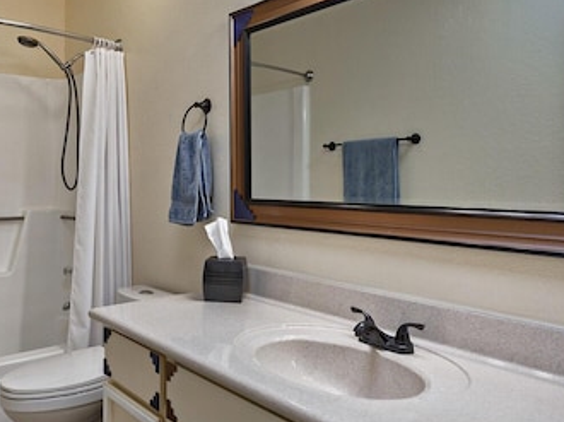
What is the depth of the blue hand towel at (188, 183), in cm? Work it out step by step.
Endpoints: (191, 131), (190, 226)
Real span ≈ 37.9 cm
Span in pixels = sqrt((191 - 190)^2 + (226 - 131)^2) = 95 px
Focal length ≈ 490 px
Depth = focal length * real span / span in pixels = 490 * 37.9 / 95 = 195.5 cm
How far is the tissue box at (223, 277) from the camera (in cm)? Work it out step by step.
Endpoints: (223, 257), (223, 302)
Real span ≈ 15.3 cm
Span in pixels = 302 - 257 = 45 px
Depth = focal length * real span / span in pixels = 490 * 15.3 / 45 = 166.6 cm
